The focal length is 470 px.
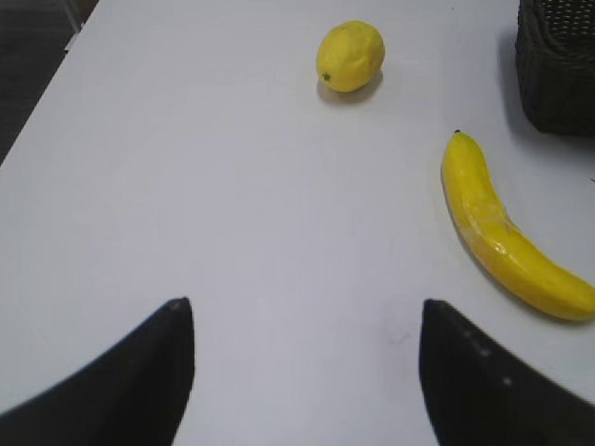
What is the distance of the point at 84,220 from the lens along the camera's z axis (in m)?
0.428

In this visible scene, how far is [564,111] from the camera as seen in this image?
441mm

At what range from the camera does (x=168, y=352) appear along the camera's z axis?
3.93 inches

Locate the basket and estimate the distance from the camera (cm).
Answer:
(563, 60), 39.4 cm

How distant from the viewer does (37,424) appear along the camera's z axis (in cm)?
6.8

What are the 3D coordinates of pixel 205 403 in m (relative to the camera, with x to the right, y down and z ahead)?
(-0.065, 0.128, 0.337)

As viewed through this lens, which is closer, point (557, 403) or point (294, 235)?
point (557, 403)

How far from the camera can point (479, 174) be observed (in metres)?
0.412

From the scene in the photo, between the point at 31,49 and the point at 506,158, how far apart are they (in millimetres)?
1781

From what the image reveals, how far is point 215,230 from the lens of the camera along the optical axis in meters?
0.424

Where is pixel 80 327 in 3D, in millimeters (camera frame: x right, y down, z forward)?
(-169, 81, 370)

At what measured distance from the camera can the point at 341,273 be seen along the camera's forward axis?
400 mm

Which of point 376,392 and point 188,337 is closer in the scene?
point 188,337

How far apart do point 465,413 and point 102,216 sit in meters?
0.401

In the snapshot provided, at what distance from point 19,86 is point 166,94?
1.334 m

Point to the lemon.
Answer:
(350, 55)

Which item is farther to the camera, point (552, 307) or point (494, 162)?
point (494, 162)

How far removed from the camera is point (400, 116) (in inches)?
20.02

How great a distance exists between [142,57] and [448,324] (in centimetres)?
56.1
